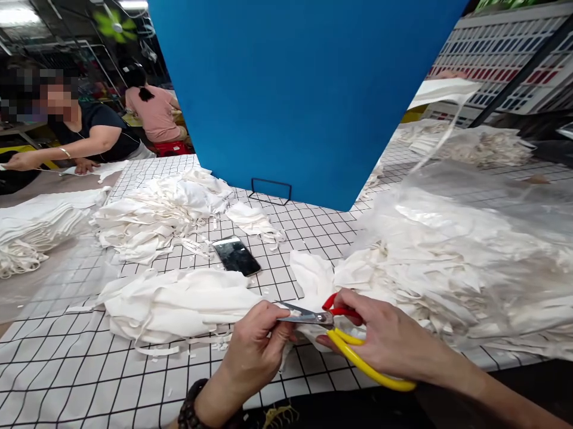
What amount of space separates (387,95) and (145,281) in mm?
726

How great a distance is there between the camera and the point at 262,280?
0.44m

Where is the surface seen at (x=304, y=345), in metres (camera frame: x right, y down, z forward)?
(0.029, 0.320, 0.351)

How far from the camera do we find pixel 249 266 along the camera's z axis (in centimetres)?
46.0

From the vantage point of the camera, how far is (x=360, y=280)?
0.43 metres

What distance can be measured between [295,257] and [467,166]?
31.16 inches

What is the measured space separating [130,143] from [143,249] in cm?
95.0

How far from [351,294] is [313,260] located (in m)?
0.21

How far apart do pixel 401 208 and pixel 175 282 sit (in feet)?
2.10

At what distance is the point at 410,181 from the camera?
2.466ft

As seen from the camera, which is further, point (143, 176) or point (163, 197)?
point (143, 176)

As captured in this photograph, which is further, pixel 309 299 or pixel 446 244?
pixel 446 244

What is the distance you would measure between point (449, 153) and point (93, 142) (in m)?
1.57

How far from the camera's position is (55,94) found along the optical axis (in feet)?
2.09

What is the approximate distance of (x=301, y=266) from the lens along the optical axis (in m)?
0.45

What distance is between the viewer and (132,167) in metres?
0.85

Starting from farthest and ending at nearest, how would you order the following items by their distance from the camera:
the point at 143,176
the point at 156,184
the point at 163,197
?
the point at 143,176
the point at 156,184
the point at 163,197

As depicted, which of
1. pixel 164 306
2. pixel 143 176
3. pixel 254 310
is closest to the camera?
pixel 254 310

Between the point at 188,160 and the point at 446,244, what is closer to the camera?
the point at 446,244

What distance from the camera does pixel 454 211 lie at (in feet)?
1.75

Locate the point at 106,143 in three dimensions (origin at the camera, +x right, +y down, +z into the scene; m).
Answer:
(-0.841, -0.447, 0.747)

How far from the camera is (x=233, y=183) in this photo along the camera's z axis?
2.387ft

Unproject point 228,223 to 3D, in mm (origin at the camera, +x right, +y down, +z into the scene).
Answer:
(-189, 37, 579)
